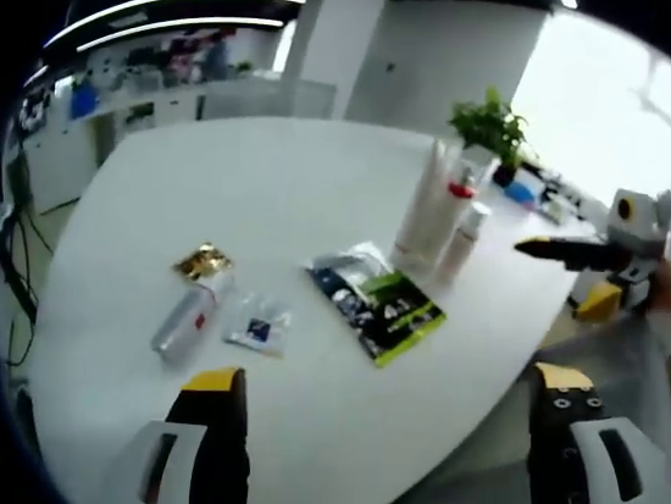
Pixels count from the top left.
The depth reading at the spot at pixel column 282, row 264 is 32.5 centimeters.
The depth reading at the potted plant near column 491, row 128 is 80.0 centimeters.
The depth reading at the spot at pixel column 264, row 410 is 18.3 centimeters.
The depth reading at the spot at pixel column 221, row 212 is 38.6 centimeters.
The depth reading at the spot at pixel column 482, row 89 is 186.2 centimeters.
